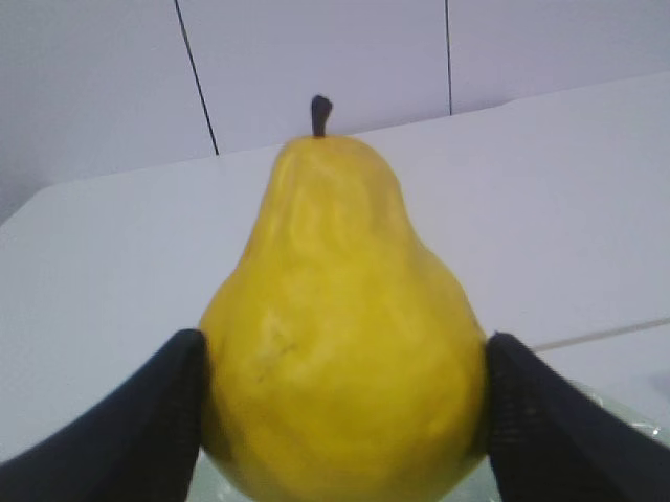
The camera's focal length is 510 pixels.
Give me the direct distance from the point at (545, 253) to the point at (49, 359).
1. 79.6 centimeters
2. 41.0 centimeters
2
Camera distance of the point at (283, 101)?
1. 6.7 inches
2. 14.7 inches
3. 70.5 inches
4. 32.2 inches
4
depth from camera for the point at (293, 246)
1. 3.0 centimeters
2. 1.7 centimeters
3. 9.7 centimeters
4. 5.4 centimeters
3
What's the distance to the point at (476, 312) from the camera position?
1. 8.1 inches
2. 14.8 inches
2
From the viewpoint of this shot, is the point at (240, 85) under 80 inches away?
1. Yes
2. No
1
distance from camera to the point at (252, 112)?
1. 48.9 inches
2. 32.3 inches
2
